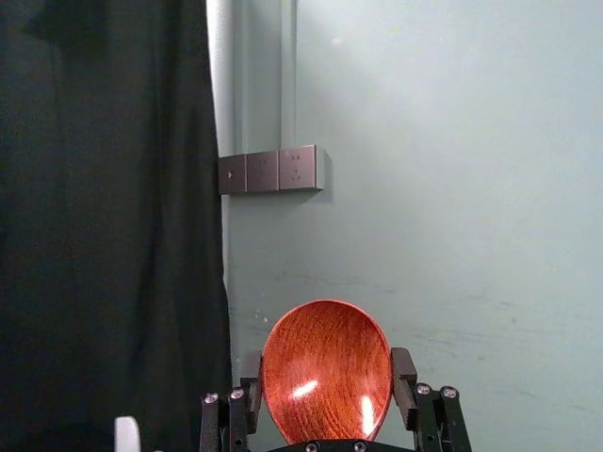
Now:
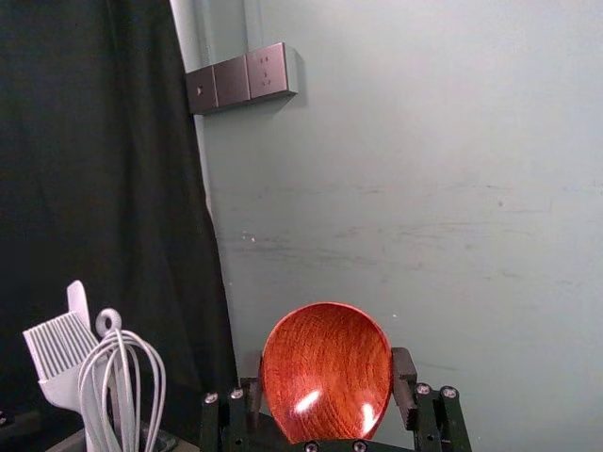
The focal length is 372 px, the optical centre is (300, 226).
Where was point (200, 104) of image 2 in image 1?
[229, 186]
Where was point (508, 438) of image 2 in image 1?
out of view
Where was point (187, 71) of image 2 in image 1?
[221, 155]
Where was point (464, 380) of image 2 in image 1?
out of view
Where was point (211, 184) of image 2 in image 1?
[230, 260]
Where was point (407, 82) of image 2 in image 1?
[429, 195]
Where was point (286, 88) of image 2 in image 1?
[314, 185]
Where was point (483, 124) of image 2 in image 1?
[500, 244]
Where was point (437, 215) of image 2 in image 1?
[451, 322]
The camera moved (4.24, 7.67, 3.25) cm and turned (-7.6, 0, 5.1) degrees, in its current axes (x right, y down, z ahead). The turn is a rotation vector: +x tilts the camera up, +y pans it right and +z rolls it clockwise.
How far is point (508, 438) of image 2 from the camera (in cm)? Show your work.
In image 1: out of view, so can't triangulate
Estimated depth ≈ 62.9 cm
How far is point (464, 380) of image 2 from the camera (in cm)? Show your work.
In image 1: out of view, so can't triangulate
Estimated depth ≈ 65.1 cm
